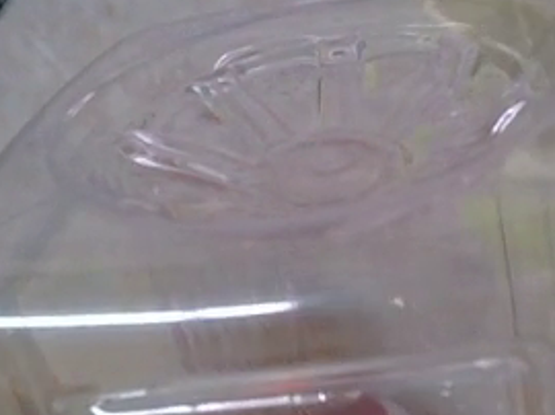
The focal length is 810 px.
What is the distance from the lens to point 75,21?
847 mm

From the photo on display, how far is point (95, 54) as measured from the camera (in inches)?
31.53

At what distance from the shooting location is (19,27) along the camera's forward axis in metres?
0.878

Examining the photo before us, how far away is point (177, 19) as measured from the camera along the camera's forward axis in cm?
78.1

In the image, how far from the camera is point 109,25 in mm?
818

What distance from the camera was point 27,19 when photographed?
0.883m
